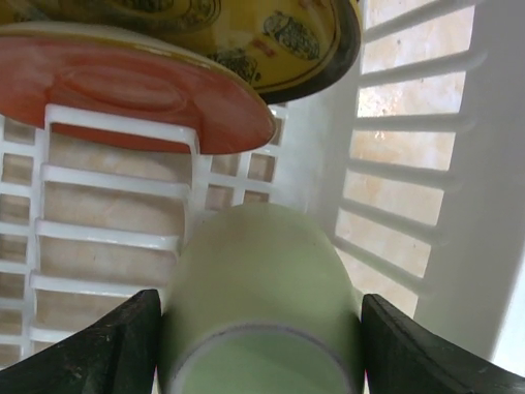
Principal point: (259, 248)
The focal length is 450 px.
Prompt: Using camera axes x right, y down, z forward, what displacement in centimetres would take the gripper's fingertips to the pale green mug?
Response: [0.0, 1.0, -3.6]

